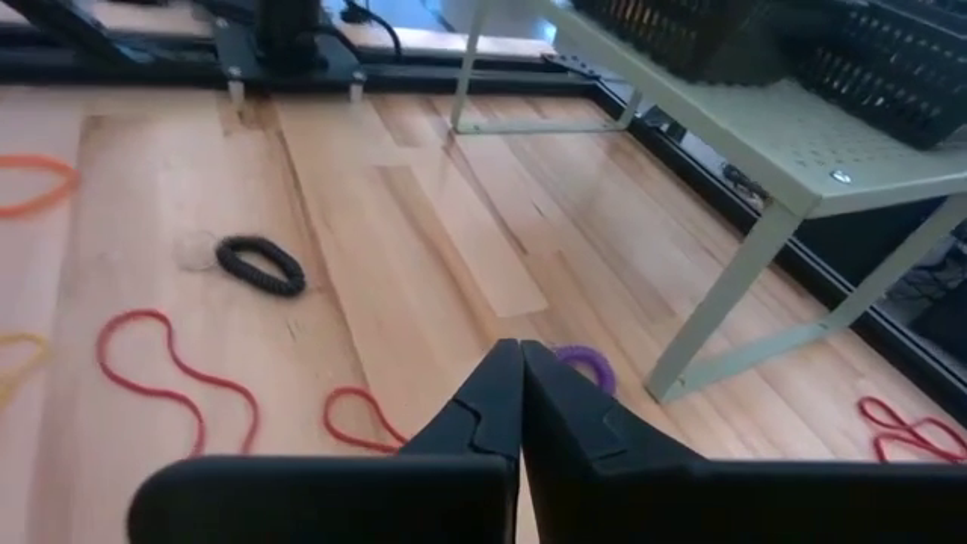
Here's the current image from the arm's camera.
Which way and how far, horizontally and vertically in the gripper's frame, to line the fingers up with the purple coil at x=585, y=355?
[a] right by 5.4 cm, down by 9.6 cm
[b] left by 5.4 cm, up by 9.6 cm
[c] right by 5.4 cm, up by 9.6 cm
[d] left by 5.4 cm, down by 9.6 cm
[a]
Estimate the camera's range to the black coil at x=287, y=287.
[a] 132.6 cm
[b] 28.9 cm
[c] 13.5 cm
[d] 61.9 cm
[b]
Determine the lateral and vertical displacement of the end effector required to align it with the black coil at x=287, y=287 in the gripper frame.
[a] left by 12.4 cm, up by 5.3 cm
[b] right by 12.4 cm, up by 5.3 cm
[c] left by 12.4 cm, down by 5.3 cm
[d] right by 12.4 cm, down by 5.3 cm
[c]
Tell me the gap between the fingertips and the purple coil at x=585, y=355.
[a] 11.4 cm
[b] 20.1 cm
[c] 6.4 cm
[b]
